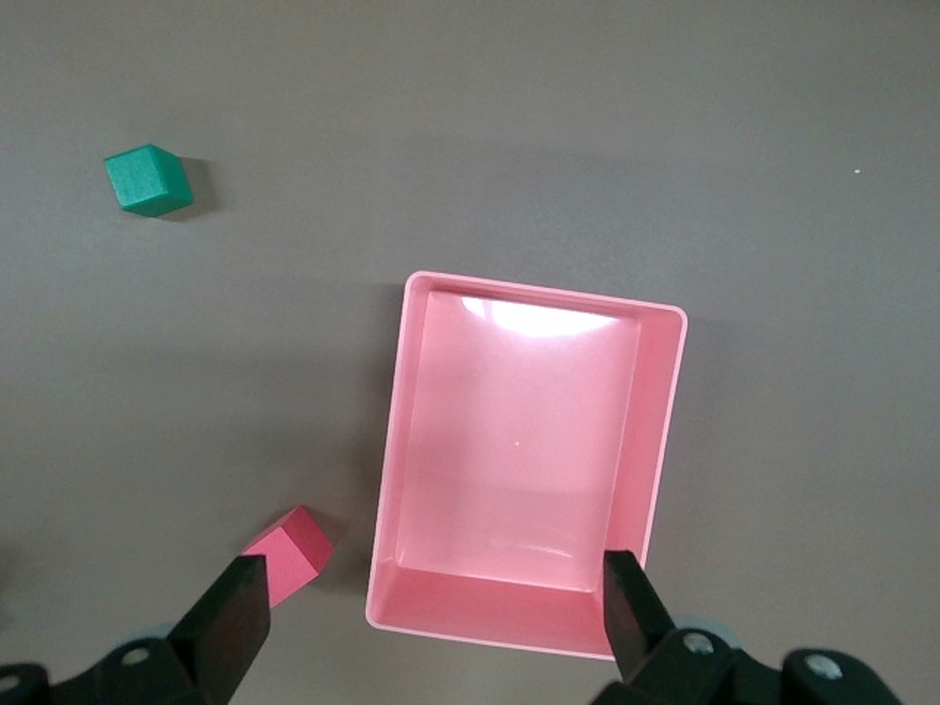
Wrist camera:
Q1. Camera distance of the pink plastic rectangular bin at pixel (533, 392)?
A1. Maybe 58.1 centimetres.

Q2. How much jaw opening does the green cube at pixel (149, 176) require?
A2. The green cube at pixel (149, 176): about 6.3 centimetres.

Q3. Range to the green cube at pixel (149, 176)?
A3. The camera is 52.2 centimetres from the green cube at pixel (149, 176).

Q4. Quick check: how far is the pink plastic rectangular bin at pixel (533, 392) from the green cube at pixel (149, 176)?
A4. It comes to 42.0 centimetres.

